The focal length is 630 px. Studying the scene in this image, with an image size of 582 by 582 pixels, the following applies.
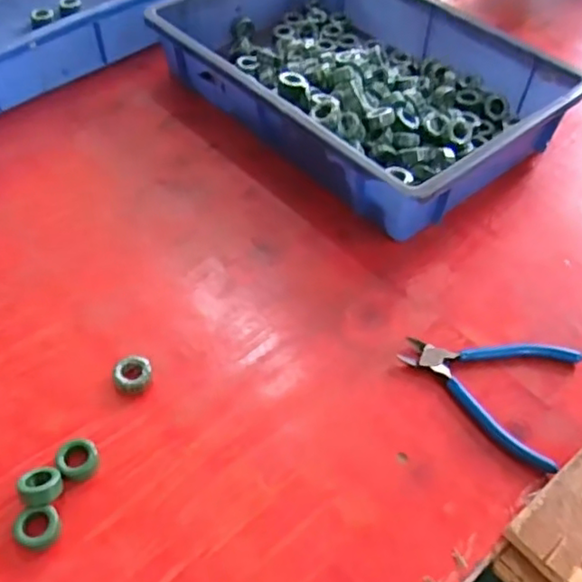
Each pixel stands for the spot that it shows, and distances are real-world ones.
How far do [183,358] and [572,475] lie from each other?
12.71 inches

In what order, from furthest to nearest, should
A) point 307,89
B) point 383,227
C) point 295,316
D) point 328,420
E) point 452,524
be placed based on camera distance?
point 307,89 > point 383,227 > point 295,316 > point 328,420 > point 452,524

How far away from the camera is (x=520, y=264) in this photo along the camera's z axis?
0.628m

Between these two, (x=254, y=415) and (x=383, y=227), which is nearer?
(x=254, y=415)

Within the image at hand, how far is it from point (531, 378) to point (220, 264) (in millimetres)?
298

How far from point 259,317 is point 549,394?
256 mm

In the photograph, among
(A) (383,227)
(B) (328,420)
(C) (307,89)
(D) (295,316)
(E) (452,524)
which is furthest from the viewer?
(C) (307,89)

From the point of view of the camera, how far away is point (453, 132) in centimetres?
67.4

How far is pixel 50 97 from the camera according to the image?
31.42 inches

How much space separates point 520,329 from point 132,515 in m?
0.367

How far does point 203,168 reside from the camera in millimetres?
703

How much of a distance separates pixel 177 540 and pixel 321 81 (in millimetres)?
497

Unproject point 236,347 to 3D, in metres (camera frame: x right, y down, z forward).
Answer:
(-0.048, 0.050, 0.552)

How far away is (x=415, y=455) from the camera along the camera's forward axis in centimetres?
49.1

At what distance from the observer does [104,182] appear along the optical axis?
0.693 metres

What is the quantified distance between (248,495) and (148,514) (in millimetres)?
74

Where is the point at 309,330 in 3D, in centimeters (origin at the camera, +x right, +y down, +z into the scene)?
(1.6, 3.5, 56.2)

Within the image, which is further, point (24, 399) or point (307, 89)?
point (307, 89)

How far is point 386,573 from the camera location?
0.434 meters

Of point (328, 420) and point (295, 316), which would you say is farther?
point (295, 316)

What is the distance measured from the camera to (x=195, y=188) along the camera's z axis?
0.681m

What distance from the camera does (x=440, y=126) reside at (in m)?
0.681

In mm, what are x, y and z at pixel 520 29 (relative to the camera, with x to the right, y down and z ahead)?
(318, -362, 908)
